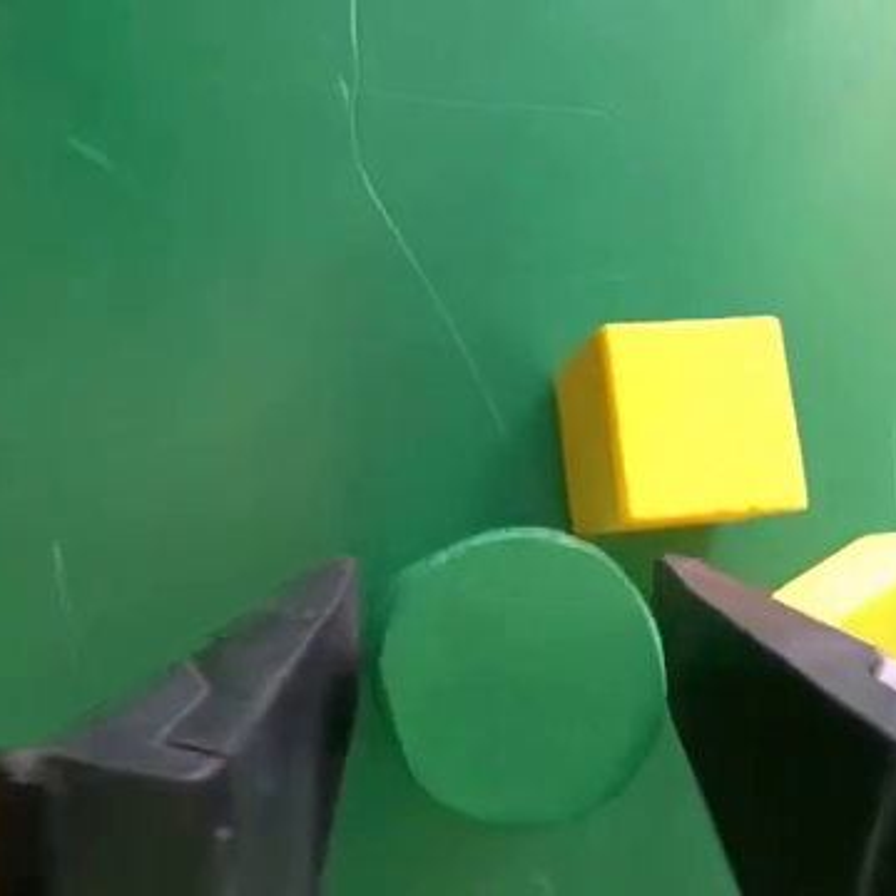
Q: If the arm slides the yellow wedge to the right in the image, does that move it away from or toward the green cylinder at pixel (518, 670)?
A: away from
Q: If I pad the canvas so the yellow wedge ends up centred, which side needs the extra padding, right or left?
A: right
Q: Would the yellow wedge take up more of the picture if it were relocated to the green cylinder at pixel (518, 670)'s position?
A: yes
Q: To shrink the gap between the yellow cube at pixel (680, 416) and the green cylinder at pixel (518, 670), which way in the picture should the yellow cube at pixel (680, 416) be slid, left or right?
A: left
